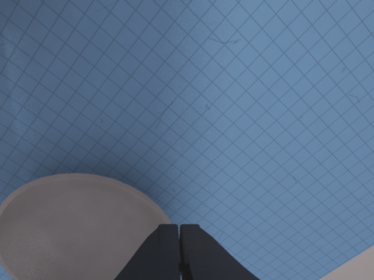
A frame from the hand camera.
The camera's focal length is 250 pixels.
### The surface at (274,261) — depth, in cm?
21.0 cm

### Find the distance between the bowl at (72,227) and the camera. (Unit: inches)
6.9 in

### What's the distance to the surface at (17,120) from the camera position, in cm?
14.5 cm

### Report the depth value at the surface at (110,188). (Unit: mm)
161 mm

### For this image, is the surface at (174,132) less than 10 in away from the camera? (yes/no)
yes

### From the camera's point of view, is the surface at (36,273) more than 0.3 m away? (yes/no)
no

